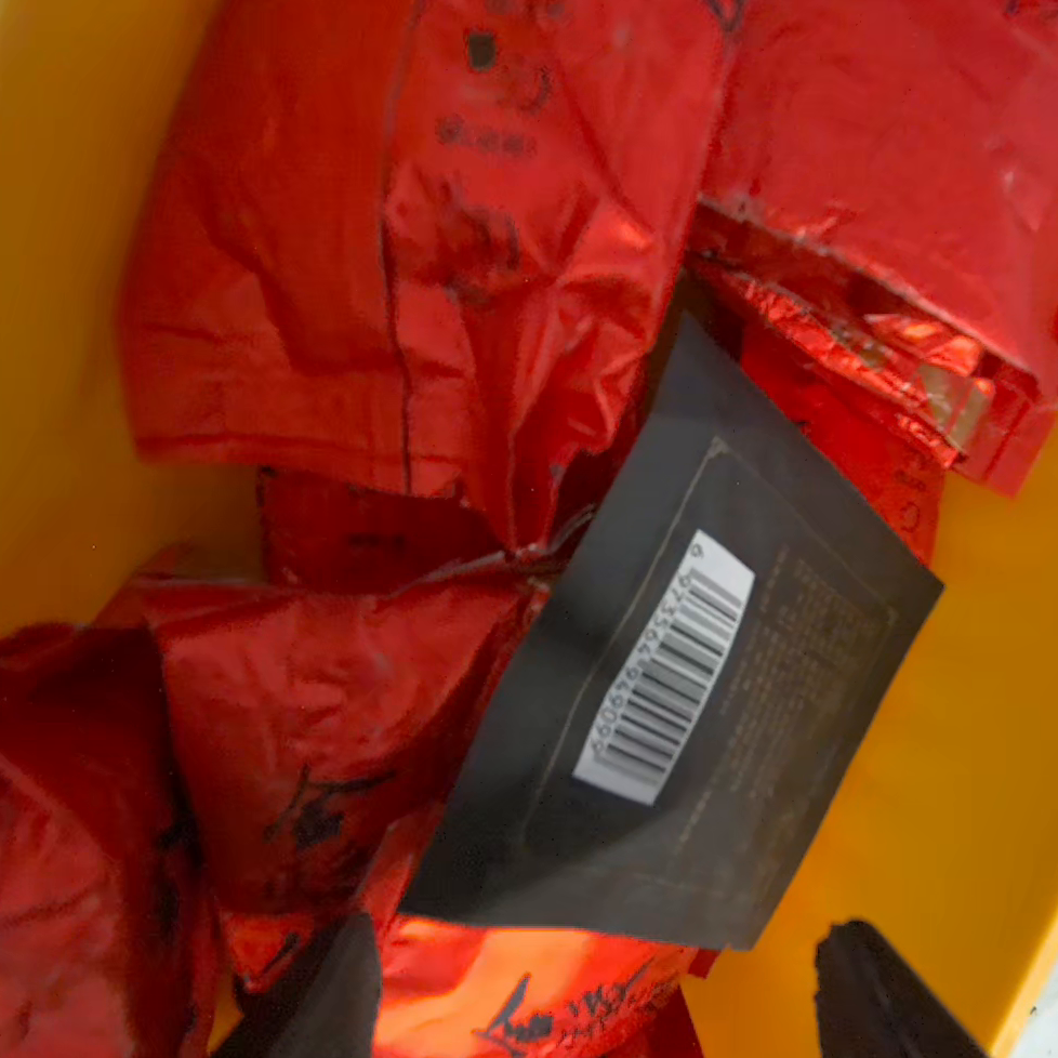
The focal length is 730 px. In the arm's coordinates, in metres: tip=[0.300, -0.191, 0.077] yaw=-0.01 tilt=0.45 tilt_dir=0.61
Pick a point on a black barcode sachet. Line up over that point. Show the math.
Black barcode sachet: pixel (699, 673)
Going straight down, the gripper lands at: (590, 927)
Offset right in the picture ≈ 0.017 m
Offset up in the picture ≈ 0.032 m
Picture right, in the arm's axes = (cos(yaw), sin(yaw)) = (cos(-0.01), sin(-0.01)) = (1.000, -0.010)
Picture up, in the arm's axes = (-sin(yaw), cos(yaw)) = (0.010, 1.000)
Move = offset right × picture right + offset up × picture up = 0.017 × (1.000, -0.010) + 0.032 × (0.010, 1.000) = (0.017, 0.032) m
Goal = tip + move = (0.300, -0.191) + (0.017, 0.032) = (0.317, -0.159) m
Length of the move = √(0.017² + 0.032²) = 0.036 m
Already lined up (within 0.02 m)? 0.036 ≥ 0.02, so no
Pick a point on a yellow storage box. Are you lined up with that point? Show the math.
Yellow storage box: pixel (1048, 697)
Going straight down, the gripper lands at: (590, 927)
Offset right in the picture ≈ 0.084 m
Offset up in the picture ≈ 0.020 m
Picture right, in the arm's axes = (cos(yaw), sin(yaw)) = (cos(-0.01), sin(-0.01)) = (1.000, -0.010)
Picture up, in the arm's axes = (-sin(yaw), cos(yaw)) = (0.010, 1.000)
Move = offset right × picture right + offset up × picture up = 0.084 × (1.000, -0.010) + 0.020 × (0.010, 1.000) = (0.084, 0.019) m
Goal = tip + move = (0.300, -0.191) + (0.084, 0.019) = (0.384, -0.172) m
Length of the move = √(0.084² + 0.019²) = 0.086 m
Lined up (within 0.02 m)? 0.086 ≥ 0.02, so no
